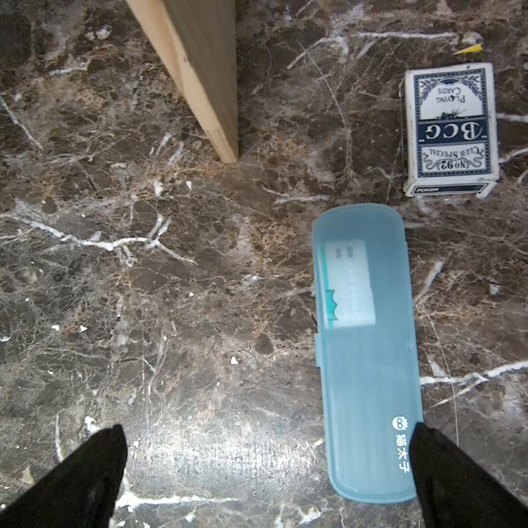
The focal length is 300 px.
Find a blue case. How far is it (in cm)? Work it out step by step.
Location: (366, 347)
Endpoints: (315, 358), (416, 349)
Span in pixels = sqrt((416 - 315)**2 + (358 - 349)**2) = 101 px
True span ~ 7.8 cm
Depth = focal length * true span / span in pixels = 300 * 7.8 / 101 = 23.2 cm
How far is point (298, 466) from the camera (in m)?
0.251
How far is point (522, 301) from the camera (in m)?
0.238
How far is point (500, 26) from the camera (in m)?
0.254
